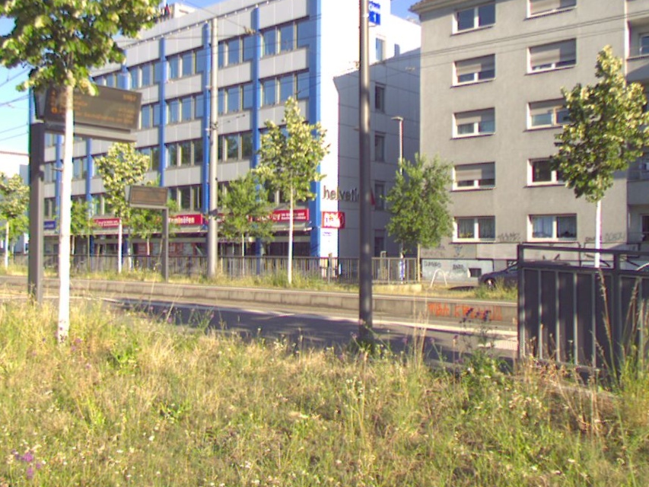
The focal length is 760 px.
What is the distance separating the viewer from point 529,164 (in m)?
39.1

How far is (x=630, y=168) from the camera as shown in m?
18.9

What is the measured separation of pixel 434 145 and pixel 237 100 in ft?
65.4

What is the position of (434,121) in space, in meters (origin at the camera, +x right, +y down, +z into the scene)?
(5.95, -6.55, 42.42)

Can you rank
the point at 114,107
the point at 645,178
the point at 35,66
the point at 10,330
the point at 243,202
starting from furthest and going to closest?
the point at 243,202, the point at 645,178, the point at 114,107, the point at 10,330, the point at 35,66

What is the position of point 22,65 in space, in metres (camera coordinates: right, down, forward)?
(-3.32, -1.89, 8.04)

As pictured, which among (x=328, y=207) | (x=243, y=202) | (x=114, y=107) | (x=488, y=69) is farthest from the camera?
(x=328, y=207)

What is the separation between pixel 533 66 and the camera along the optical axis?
39079 millimetres

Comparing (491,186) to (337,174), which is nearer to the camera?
(491,186)

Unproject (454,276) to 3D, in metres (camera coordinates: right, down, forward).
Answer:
(6.87, 1.71, 41.58)

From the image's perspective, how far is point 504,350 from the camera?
6.87m

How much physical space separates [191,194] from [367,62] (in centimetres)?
4975

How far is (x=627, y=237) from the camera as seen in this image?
118 feet

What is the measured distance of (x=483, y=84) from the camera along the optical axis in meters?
40.6

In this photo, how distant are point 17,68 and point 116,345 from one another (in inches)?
122

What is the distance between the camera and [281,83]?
5156 centimetres

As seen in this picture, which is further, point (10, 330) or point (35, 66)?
point (10, 330)

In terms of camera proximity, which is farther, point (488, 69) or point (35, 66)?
point (488, 69)

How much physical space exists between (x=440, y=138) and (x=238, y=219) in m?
12.7

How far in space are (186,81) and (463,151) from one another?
24.0 metres

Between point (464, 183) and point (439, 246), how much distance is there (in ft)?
11.8

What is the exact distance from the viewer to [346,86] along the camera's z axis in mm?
49875

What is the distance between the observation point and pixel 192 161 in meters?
55.7
